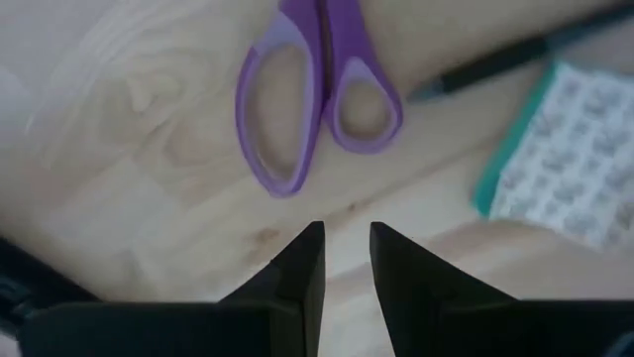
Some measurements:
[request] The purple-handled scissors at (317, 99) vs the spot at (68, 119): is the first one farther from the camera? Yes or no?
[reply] No
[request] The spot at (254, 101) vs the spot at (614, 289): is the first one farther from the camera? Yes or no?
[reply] No
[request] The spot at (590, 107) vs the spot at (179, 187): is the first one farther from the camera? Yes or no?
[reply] No
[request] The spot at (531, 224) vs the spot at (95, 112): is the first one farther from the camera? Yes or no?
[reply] Yes
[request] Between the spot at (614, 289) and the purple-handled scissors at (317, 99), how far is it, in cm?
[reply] About 23.3 cm
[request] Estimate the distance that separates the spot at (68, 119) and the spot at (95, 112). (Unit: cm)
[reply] About 1.6 cm
